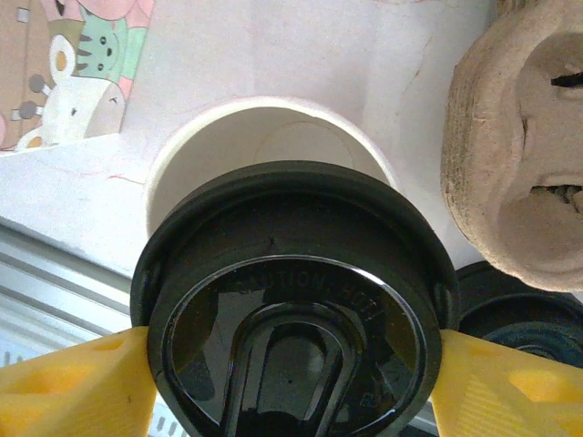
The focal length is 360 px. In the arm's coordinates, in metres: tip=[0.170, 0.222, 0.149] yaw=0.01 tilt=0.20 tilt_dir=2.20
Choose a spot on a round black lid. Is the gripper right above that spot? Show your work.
Round black lid: pixel (291, 319)
Going straight down, the gripper lands at: (294, 346)
Offset right in the image ≈ 0.000 m
Offset up in the image ≈ 0.014 m
Image right, in the arm's axes = (cos(yaw), sin(yaw)) = (cos(0.01), sin(0.01)) = (1.000, 0.010)
Image up, in the arm's axes = (-sin(yaw), cos(yaw)) = (-0.010, 1.000)
Move = offset right × image right + offset up × image up = 0.000 × (1.000, 0.010) + 0.014 × (-0.010, 1.000) = (0.000, 0.014) m
New position = tip + move = (0.170, 0.222) + (0.000, 0.014) = (0.170, 0.236) m
Length of the move = √(0.000² + 0.014²) = 0.014 m
Lined up (within 0.02 m)? 0.014 < 0.02, so yes
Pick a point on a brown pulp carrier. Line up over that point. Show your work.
Brown pulp carrier: pixel (519, 147)
Going straight down, the gripper lands at: (294, 346)
Offset right in the image ≈ 0.072 m
Offset up in the image ≈ 0.047 m
Image right, in the arm's axes = (cos(yaw), sin(yaw)) = (cos(0.01), sin(0.01)) = (1.000, 0.010)
Image up, in the arm's axes = (-sin(yaw), cos(yaw)) = (-0.010, 1.000)
Move = offset right × image right + offset up × image up = 0.072 × (1.000, 0.010) + 0.047 × (-0.010, 1.000) = (0.072, 0.048) m
New position = tip + move = (0.170, 0.222) + (0.072, 0.048) = (0.242, 0.270) m
Length of the move = √(0.072² + 0.048²) = 0.087 m
Lined up to begin with (within 0.02 m)? 0.087 ≥ 0.02, so no
